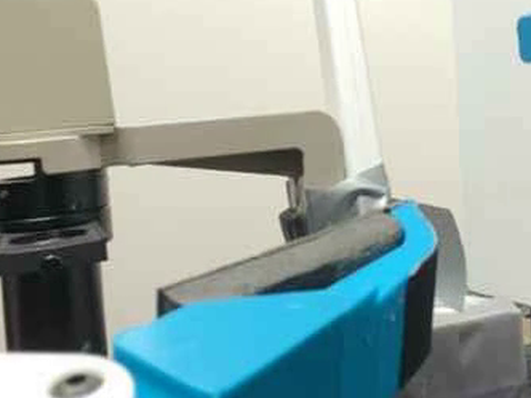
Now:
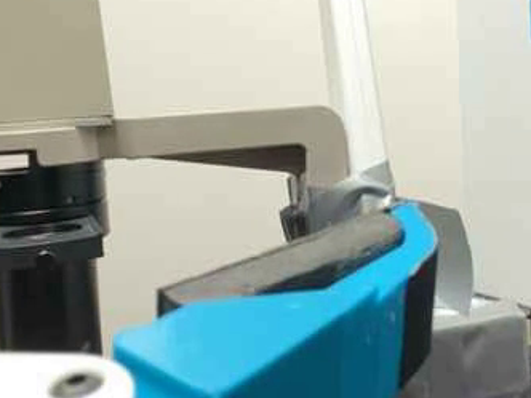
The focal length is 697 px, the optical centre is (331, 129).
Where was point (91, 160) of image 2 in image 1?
[95, 168]
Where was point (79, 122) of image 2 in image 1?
[81, 131]
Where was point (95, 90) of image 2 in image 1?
[97, 99]
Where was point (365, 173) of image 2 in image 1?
[361, 175]
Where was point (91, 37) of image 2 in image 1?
[93, 48]
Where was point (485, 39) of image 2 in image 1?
[480, 41]
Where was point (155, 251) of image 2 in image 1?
[158, 256]
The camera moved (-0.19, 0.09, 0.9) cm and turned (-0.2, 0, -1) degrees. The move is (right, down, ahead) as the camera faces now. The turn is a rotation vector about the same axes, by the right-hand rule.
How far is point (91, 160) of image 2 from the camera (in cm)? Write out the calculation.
Match in image 1: (95, 168)
Lens distortion: small
Without the rotation = (95, 168) rotated by (0.2, 0, 1) degrees = (94, 161)
Disparity in x = 94 - 91 = 3 px, too small to triangulate
Depth by eye ≈ 32.6 cm
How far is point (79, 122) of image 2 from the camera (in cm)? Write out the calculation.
Match in image 1: (81, 131)
Lens distortion: small
Without the rotation = (81, 131) rotated by (0.2, 0, 1) degrees = (81, 124)
Disparity in x = 81 - 79 = 2 px, too small to triangulate
Depth by eye ≈ 31.5 cm
